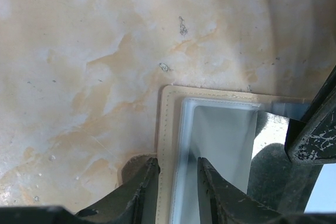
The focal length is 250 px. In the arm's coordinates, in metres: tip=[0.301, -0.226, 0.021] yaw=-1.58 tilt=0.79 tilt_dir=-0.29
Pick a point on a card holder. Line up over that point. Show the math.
Card holder: pixel (166, 125)
Going straight down, the gripper lands at: (174, 160)
Offset right in the image ≈ -0.005 m
Offset up in the image ≈ 0.022 m
Image right, in the arm's axes = (cos(yaw), sin(yaw)) = (cos(-1.58), sin(-1.58)) = (-0.009, -1.000)
Image up, in the arm's axes = (-sin(yaw), cos(yaw)) = (1.000, -0.009)
Move = offset right × image right + offset up × image up = -0.005 × (-0.009, -1.000) + 0.022 × (1.000, -0.009) = (0.022, 0.005) m
Target = tip + move = (0.301, -0.226) + (0.022, 0.005) = (0.323, -0.221) m
Length of the move = √(0.022² + 0.005²) = 0.023 m
Lined up before moving (within 0.02 m)? 0.023 ≥ 0.02, so no
